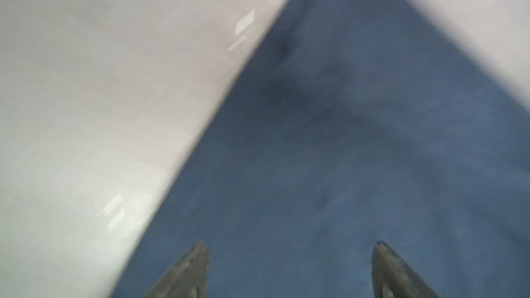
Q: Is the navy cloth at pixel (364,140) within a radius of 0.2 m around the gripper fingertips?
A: Yep.
